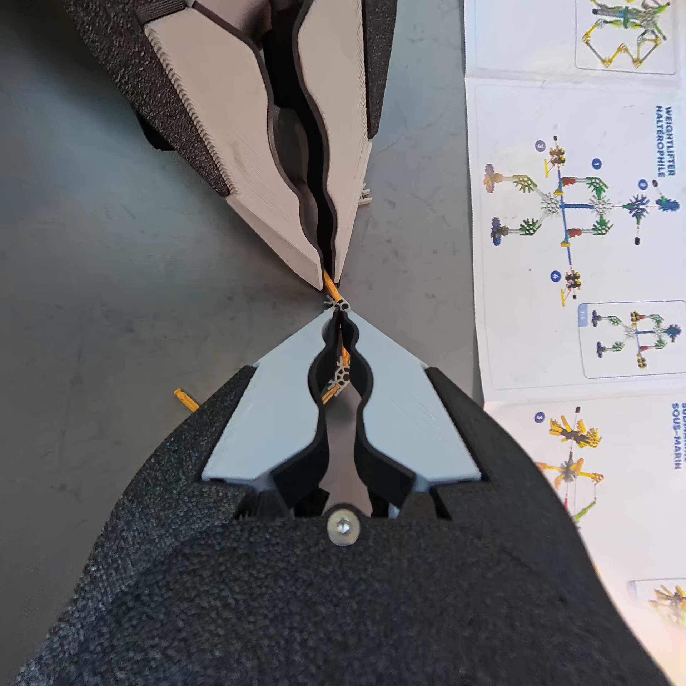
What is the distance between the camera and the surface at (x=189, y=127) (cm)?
8.4 cm
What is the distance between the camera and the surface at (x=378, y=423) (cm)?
7.7 cm
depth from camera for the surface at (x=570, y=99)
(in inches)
6.9 in
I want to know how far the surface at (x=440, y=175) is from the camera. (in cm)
16.5 cm
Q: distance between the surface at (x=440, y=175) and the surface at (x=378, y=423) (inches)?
6.1 in
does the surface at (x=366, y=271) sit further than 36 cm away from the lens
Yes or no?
No
